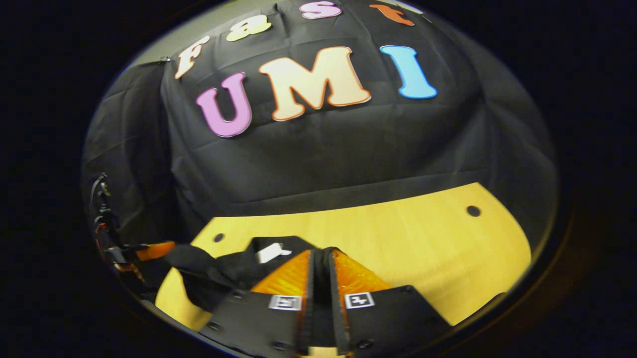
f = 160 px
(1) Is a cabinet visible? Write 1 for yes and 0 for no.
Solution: 0
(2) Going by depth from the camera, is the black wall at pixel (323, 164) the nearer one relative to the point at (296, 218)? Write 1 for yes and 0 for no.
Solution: 0
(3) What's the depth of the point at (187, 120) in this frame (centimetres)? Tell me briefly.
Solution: Maybe 57.1 centimetres.
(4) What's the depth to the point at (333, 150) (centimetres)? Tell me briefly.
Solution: 60.6 centimetres or so.
